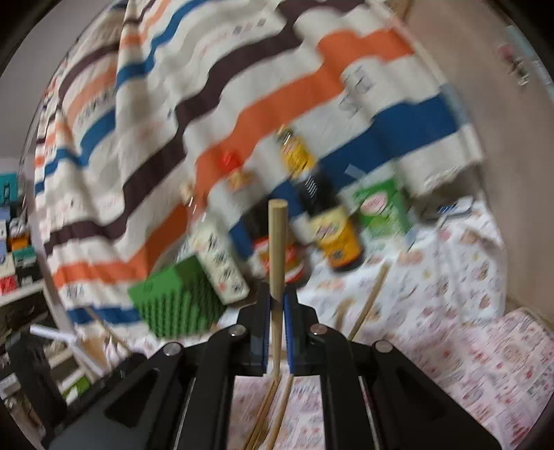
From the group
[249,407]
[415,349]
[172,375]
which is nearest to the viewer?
[172,375]

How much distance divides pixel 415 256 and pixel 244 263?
294 millimetres

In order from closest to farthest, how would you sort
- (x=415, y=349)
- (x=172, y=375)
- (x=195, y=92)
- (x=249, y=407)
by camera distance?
1. (x=172, y=375)
2. (x=415, y=349)
3. (x=249, y=407)
4. (x=195, y=92)

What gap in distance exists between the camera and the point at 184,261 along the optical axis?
351 mm

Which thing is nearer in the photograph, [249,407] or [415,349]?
[415,349]

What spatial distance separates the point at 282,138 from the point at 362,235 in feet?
0.715

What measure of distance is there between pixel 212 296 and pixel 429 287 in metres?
0.386

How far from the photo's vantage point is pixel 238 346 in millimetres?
74

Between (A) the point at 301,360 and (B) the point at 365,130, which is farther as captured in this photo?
(B) the point at 365,130

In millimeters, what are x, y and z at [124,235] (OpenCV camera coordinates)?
(-367, 5, 420)

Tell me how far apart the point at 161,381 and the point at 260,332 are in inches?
1.75

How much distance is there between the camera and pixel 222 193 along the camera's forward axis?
36.5cm

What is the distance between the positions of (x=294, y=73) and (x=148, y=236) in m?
0.440

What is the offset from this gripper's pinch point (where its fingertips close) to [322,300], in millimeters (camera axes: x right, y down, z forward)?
(71, 66, 177)

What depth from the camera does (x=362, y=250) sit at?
0.347m

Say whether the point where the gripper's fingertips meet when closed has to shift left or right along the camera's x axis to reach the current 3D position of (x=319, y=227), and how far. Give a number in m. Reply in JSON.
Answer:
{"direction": "right", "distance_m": 0.063}

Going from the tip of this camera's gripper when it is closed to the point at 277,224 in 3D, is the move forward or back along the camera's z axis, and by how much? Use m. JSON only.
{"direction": "back", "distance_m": 0.047}

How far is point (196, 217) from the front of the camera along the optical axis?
360 mm

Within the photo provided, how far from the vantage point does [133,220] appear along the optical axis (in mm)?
384

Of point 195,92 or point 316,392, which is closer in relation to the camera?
point 316,392

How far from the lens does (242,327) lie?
0.267ft

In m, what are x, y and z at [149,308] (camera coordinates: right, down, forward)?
(-0.254, 0.152, 0.353)

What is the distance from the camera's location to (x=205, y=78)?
32.3 cm

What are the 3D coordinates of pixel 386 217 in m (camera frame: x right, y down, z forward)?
(0.160, -0.024, 0.277)

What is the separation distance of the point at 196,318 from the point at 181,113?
15.47 inches

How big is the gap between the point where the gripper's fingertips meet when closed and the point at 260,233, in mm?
218

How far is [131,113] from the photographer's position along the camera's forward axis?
13.25 inches
